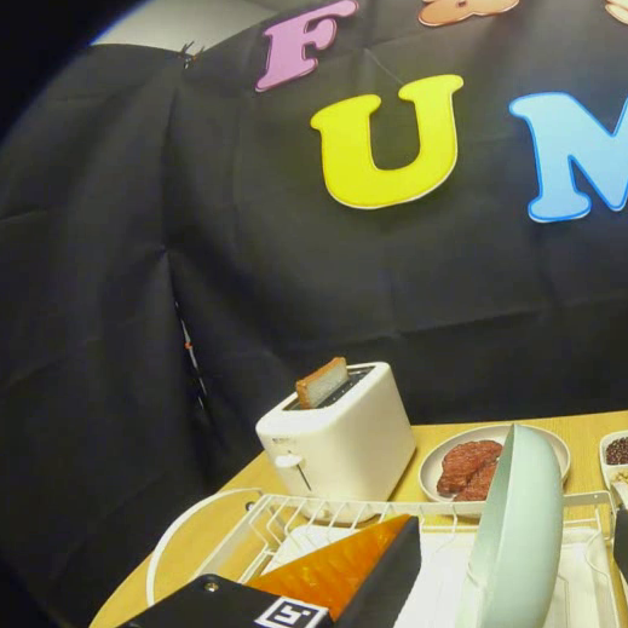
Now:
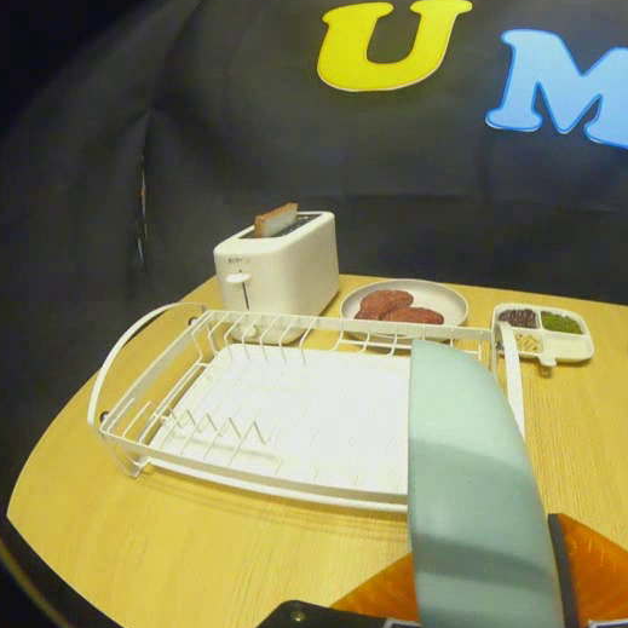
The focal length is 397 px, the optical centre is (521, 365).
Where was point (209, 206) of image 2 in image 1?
[259, 358]
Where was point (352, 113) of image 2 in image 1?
[382, 234]
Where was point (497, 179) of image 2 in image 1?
[565, 281]
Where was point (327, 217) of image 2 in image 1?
[381, 369]
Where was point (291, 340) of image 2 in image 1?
[367, 519]
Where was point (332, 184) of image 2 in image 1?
[383, 323]
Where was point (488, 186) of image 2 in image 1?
[557, 292]
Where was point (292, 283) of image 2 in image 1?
[354, 458]
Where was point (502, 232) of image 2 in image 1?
[588, 340]
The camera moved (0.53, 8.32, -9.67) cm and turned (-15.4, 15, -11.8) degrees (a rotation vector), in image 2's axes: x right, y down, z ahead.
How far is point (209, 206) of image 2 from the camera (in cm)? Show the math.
Match in image 1: (259, 358)
Lens distortion: too large to triangulate
Depth ≈ 60.2 cm
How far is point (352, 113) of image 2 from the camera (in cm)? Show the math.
Match in image 1: (382, 234)
Lens distortion: too large to triangulate
Depth ≈ 57.3 cm
